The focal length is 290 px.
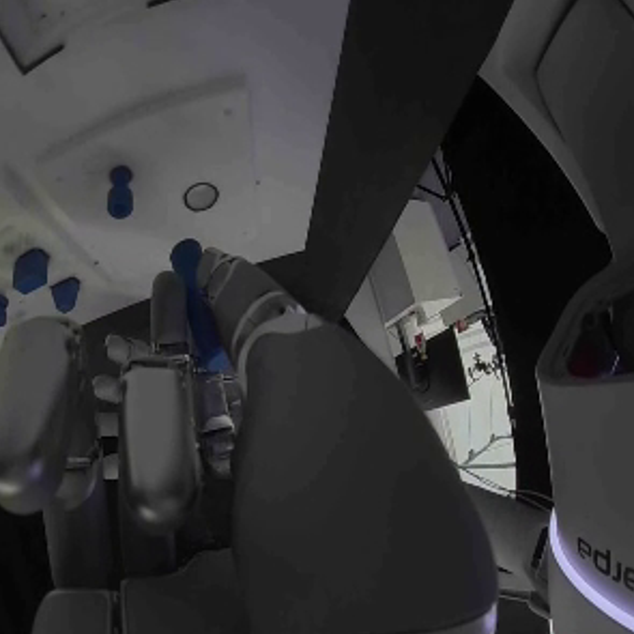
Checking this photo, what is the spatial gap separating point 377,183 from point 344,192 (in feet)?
0.094

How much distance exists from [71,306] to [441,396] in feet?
5.857

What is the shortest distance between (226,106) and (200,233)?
3.60 inches

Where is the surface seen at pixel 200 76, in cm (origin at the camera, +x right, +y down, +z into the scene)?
(-4.9, -9.1, 11.2)

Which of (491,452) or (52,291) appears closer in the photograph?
(52,291)

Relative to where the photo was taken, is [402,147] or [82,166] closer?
[82,166]

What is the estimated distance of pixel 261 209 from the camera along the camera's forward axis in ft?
0.693

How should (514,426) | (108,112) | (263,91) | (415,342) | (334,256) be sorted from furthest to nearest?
(415,342) → (514,426) → (334,256) → (263,91) → (108,112)

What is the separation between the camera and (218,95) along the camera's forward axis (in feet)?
0.392

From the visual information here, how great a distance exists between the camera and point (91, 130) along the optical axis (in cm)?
10.2

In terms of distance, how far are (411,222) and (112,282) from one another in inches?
72.35

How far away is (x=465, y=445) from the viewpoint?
11.008ft

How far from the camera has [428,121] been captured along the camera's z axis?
19.1cm

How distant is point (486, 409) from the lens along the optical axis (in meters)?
3.190

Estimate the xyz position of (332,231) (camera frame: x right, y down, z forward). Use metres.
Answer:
(0.015, -0.066, 0.279)

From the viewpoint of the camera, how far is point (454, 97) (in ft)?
0.579

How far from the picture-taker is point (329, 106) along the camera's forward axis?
157 mm
